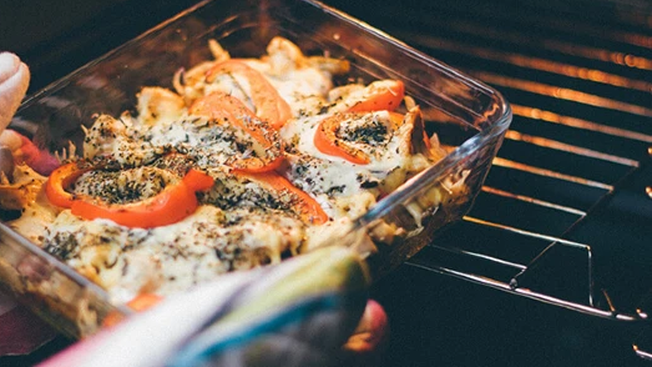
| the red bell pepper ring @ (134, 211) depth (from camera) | 65 cm |
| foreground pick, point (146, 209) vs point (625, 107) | Point (146, 209) |
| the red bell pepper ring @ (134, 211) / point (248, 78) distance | 15 cm |
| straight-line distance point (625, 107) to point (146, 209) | 40 cm |
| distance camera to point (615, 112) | 91 cm |
